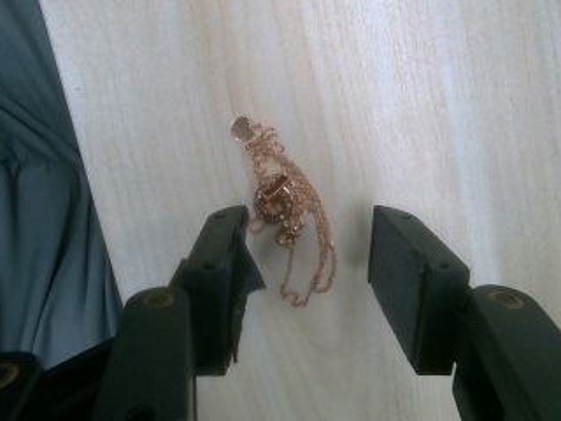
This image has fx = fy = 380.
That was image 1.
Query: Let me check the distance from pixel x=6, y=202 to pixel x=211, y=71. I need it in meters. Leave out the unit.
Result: 0.123
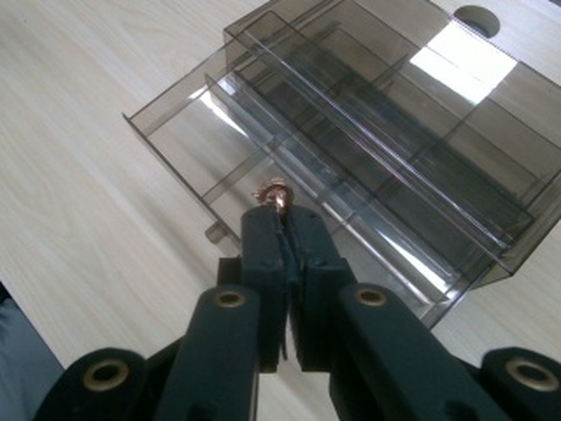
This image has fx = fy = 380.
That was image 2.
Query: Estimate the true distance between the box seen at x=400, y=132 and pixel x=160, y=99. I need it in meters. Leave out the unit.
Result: 0.157
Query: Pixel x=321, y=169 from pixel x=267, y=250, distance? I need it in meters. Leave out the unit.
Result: 0.190
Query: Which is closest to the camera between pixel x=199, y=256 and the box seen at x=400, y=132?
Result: box seen at x=400, y=132
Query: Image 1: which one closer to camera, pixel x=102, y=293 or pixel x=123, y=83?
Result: pixel x=123, y=83
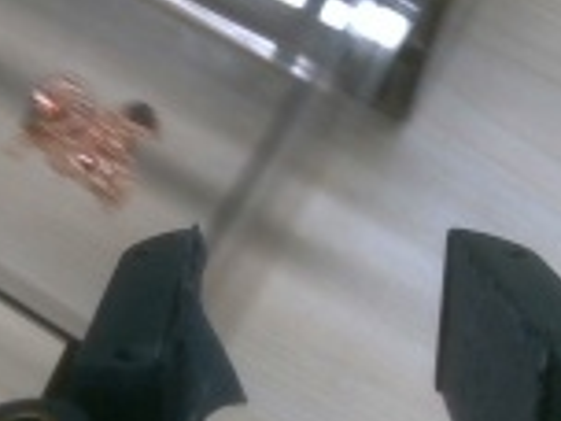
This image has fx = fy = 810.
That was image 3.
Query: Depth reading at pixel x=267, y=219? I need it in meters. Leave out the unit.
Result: 0.214
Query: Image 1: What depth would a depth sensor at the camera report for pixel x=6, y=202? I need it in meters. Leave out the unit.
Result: 0.167
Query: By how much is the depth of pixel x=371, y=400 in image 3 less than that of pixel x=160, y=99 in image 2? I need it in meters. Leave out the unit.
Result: 0.043
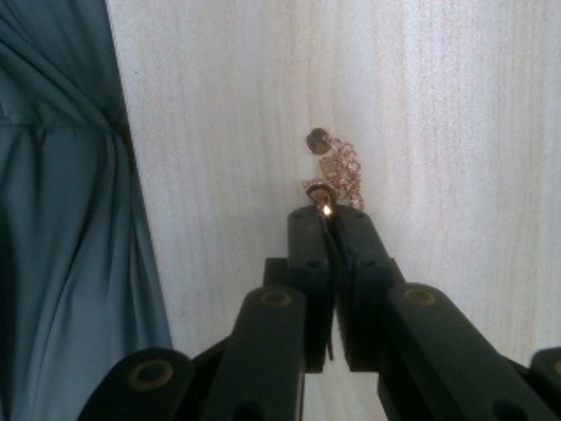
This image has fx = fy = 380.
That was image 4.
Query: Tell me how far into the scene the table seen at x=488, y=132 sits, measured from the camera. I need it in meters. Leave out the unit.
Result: 0.097
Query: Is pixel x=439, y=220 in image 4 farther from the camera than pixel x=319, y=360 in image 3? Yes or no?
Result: No
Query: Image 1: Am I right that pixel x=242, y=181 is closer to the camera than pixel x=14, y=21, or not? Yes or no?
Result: Yes
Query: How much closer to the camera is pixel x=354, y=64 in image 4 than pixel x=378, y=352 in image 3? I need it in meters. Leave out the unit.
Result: 0.109
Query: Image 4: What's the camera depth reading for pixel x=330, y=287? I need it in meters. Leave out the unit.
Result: 0.069
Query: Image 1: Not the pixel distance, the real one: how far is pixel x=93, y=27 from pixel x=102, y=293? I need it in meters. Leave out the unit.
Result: 0.125
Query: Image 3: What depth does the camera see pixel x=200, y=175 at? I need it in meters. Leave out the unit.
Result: 0.217
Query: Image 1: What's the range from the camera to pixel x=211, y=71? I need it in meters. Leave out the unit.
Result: 0.111
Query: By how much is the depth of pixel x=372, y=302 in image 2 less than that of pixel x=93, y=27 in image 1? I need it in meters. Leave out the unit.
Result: 0.039
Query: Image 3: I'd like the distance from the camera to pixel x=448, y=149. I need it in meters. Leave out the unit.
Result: 0.218
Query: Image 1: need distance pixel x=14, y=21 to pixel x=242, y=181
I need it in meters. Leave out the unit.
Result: 0.143
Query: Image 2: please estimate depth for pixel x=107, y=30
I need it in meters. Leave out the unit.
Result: 0.385
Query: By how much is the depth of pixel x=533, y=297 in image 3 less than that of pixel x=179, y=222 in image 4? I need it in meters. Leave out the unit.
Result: 0.024
